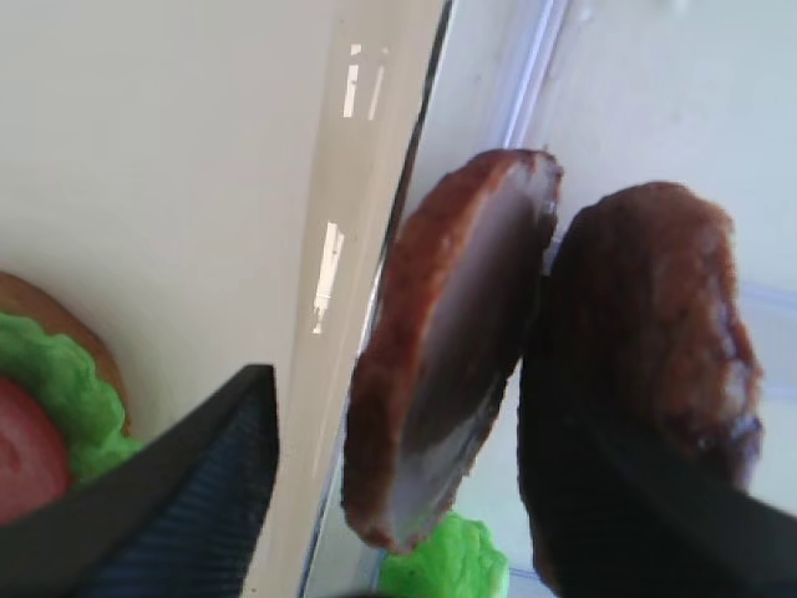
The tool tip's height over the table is 6.7 cm.
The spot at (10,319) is 2.1 cm above the table.
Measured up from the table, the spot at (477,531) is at 2.2 cm.
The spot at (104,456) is 2.1 cm above the table.
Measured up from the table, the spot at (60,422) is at 2.1 cm.
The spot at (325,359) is 0.0 cm above the table.
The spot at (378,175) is 0.0 cm above the table.
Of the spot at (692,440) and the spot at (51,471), the spot at (51,471) is lower.
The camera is 17.0 cm above the table.
